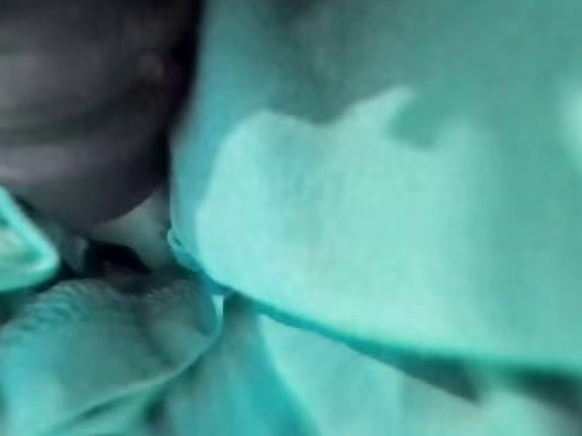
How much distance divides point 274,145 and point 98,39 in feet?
0.102

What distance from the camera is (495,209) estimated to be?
5.5cm

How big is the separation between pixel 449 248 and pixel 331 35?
0.034m

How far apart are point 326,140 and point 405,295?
2.3 cm

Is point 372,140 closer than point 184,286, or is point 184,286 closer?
point 372,140

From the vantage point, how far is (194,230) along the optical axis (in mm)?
71

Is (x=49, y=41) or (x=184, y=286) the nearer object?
(x=49, y=41)

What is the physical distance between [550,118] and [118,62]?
0.188ft

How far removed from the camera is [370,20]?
0.214ft

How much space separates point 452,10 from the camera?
0.063 m

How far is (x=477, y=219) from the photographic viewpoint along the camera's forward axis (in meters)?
0.056

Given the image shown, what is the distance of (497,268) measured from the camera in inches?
2.22

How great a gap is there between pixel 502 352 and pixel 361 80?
0.126 feet

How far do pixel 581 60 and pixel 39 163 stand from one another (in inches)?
2.87

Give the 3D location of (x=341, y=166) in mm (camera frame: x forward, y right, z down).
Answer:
(61, 7, -7)

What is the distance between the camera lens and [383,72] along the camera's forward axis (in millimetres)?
60

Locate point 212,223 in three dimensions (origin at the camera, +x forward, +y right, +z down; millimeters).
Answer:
(69, -12, 1)

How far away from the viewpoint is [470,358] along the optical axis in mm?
60

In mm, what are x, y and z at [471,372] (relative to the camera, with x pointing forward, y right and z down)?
(61, 23, 20)

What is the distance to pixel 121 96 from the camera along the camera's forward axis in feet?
0.212

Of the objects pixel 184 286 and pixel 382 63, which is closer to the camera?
pixel 382 63
